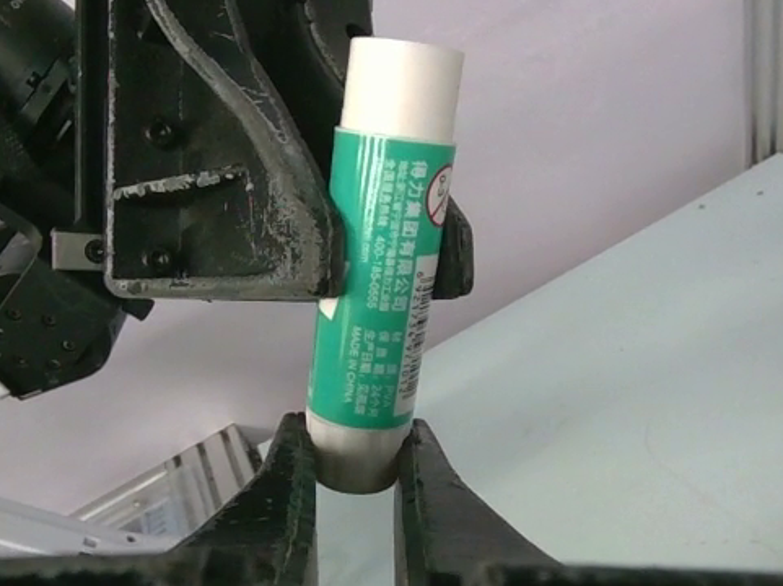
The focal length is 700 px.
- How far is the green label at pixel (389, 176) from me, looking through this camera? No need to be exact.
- Around 10 centimetres
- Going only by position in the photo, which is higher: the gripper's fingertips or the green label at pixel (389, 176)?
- The green label at pixel (389, 176)
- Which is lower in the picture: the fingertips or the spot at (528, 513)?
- The spot at (528, 513)
